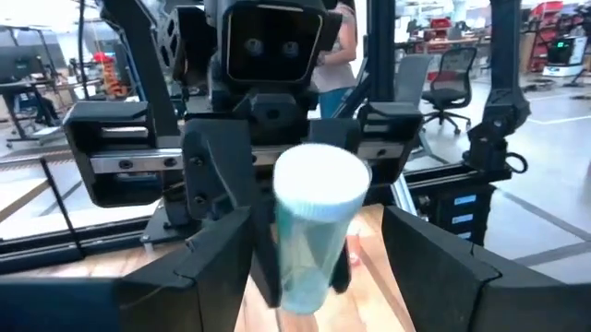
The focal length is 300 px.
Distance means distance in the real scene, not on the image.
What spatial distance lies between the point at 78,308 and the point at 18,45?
5517mm

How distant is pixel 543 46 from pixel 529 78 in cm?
46.8

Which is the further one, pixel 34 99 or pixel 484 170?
pixel 34 99

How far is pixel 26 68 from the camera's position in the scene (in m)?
3.915

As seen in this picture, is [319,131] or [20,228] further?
[20,228]

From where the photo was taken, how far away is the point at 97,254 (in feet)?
1.669

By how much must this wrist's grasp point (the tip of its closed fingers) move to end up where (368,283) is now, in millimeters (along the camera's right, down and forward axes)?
(84, 133, 285)

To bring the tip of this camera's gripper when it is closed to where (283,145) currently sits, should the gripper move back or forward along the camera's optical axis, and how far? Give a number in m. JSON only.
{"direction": "forward", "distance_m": 0.064}

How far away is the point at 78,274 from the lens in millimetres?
465

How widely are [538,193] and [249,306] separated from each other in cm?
269.7

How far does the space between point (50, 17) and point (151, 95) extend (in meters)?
5.220

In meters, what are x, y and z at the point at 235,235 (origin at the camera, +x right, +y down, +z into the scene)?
(-0.017, 0.018, 0.080)

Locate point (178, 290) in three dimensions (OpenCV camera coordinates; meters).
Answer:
(-0.020, 0.021, 0.051)

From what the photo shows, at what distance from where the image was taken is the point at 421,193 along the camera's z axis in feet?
1.936

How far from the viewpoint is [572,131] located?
349.9 cm

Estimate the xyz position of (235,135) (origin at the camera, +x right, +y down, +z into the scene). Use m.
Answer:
(-0.030, -0.016, 0.145)

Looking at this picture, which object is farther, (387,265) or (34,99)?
(34,99)

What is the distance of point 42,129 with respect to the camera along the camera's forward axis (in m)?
3.862

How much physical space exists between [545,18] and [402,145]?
583.4cm

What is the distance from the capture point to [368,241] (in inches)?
18.83

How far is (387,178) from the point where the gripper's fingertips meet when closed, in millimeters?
84

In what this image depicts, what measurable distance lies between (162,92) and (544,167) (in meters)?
3.327

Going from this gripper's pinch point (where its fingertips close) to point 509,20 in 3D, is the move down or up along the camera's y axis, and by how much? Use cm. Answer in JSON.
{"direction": "up", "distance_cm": 27.9}

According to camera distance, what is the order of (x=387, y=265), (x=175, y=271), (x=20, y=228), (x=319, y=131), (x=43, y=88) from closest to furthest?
(x=175, y=271) < (x=319, y=131) < (x=387, y=265) < (x=20, y=228) < (x=43, y=88)

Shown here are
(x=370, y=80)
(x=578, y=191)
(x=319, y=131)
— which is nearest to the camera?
(x=319, y=131)

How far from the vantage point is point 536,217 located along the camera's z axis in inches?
78.80

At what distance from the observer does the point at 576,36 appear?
429.8 centimetres
